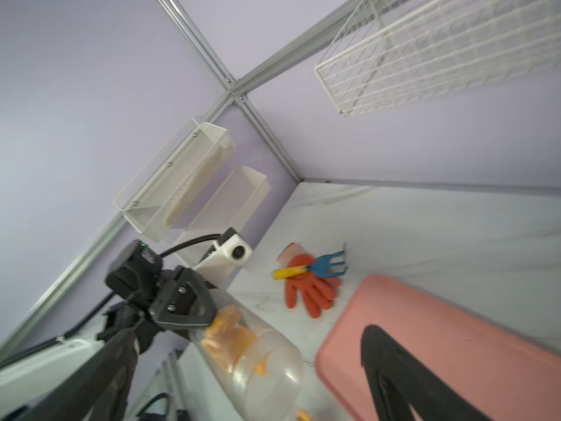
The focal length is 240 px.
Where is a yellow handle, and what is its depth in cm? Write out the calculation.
Position in the image: (280, 274)
Edge pixels: (273, 275), (306, 268)
Span in the image = √((306 − 273)² + (275 − 268)²) = 34 px
Real span ≈ 9.4 cm
Depth = focal length × real span ÷ span in the image = 240 × 9.4 ÷ 34 = 66.4 cm
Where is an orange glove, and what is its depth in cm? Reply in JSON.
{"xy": [317, 288], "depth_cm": 54.7}
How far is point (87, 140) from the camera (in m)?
0.609
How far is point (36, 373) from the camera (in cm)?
32.0
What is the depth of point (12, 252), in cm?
56.9
